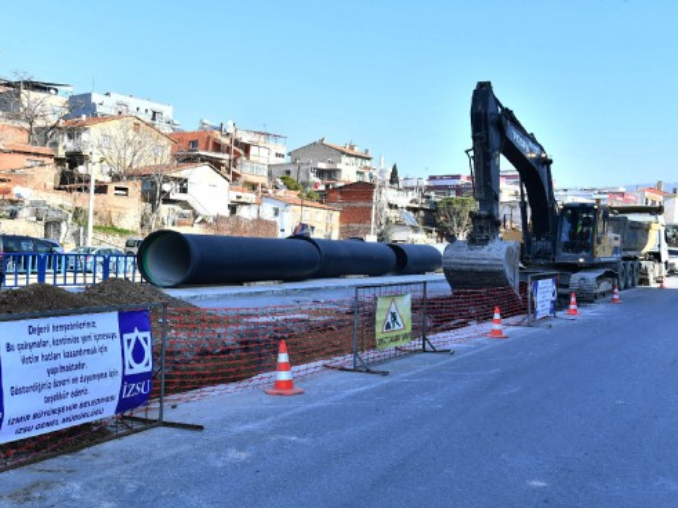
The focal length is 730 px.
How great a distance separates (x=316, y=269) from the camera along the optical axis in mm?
27526

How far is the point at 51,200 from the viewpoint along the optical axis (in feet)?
160

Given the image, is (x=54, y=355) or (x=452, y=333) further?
(x=452, y=333)

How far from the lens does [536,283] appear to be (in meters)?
17.9

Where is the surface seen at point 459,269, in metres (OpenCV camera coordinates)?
(2.99, 0.40, 18.21)

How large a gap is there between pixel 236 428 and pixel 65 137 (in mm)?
63595

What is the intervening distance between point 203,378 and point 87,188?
4950cm

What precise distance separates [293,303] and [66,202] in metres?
34.4

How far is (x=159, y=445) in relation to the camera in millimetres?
6489

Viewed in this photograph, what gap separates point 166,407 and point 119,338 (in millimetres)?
1734

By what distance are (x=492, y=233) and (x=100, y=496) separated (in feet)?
47.5

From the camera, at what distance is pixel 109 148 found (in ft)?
209

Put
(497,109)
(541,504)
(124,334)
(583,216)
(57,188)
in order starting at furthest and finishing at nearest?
(57,188) > (583,216) > (497,109) > (124,334) > (541,504)

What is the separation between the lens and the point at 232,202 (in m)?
66.3

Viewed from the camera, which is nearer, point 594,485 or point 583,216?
point 594,485

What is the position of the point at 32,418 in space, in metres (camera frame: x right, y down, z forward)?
(-2.39, 1.28, 5.67)

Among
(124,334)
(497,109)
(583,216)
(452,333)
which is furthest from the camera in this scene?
(583,216)

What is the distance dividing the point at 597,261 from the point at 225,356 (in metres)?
17.7

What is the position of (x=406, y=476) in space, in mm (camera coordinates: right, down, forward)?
(531, 1750, 5738)

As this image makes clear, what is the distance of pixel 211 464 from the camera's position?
5.96m

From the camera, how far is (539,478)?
18.9ft

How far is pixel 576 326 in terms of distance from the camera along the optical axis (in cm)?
1702
